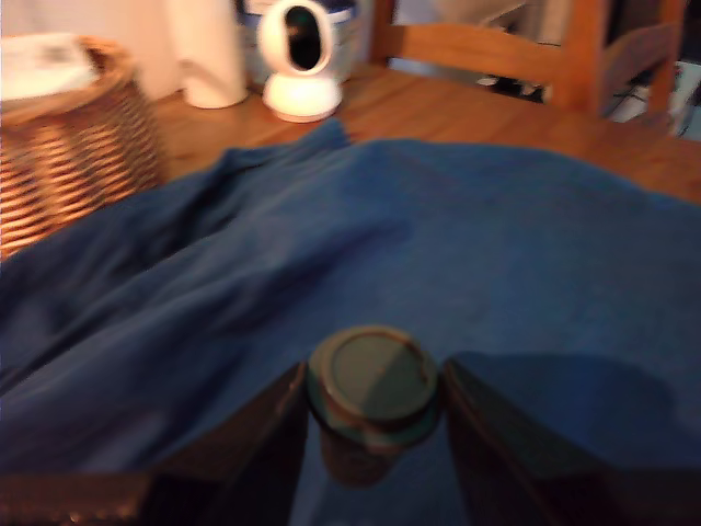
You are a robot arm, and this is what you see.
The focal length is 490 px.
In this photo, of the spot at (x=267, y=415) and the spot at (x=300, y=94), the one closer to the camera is the spot at (x=267, y=415).
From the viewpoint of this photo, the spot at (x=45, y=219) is 32.1 cm away.
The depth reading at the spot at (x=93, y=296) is 31.0 cm.
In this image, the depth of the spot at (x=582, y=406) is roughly 25.2 cm.
